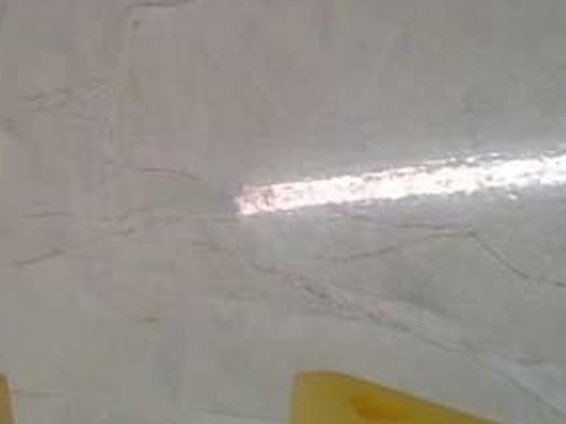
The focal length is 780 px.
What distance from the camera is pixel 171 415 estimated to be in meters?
0.284

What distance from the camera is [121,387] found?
28.6cm

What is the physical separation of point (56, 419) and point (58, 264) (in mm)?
84

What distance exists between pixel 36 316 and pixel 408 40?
0.177 metres

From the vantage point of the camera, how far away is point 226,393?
10.48 inches

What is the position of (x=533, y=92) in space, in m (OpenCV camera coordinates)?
(0.053, -0.026, 0.177)

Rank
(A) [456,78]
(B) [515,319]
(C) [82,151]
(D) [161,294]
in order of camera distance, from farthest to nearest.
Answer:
1. (D) [161,294]
2. (C) [82,151]
3. (B) [515,319]
4. (A) [456,78]

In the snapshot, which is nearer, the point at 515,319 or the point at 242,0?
the point at 242,0

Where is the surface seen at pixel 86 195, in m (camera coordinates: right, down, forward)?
(-0.062, -0.005, 0.242)

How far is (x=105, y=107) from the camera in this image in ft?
0.721

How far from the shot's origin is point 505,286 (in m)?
0.206

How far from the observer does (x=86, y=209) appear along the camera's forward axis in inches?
9.66

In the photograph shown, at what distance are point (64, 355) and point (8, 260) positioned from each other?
0.043m

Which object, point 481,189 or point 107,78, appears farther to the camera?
point 107,78

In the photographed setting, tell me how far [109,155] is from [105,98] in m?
0.019

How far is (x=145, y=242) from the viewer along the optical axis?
24.3cm

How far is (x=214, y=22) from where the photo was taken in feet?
0.634

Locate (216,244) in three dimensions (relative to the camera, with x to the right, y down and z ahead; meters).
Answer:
(-0.020, 0.009, 0.232)

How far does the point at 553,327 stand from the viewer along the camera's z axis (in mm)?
207

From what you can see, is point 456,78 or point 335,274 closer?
point 456,78

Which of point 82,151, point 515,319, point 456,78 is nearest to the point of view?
point 456,78
